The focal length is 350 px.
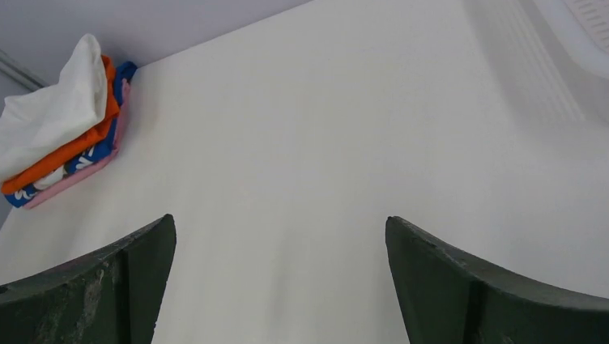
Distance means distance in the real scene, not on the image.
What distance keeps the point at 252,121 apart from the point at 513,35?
31.1cm

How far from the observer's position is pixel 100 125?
1.832 ft

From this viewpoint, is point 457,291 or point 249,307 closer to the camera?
point 457,291

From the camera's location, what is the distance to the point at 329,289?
1.019 feet

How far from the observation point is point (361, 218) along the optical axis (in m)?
0.332

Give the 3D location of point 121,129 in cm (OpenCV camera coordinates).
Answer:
(-33.0, -7.7, 61.5)

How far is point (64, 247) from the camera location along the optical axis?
522mm

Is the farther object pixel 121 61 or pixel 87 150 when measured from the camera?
pixel 121 61

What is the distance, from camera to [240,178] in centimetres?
42.9

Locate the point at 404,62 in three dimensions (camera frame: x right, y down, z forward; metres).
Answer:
(0.114, -0.125, 0.408)

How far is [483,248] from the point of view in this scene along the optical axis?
275 mm

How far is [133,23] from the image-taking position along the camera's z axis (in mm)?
624

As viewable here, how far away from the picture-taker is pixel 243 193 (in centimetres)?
41.4

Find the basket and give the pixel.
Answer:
[594,40]

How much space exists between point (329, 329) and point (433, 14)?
14.67 inches

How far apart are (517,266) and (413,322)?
184mm

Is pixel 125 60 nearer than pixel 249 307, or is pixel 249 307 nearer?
pixel 249 307

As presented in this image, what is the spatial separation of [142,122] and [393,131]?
17.71 inches
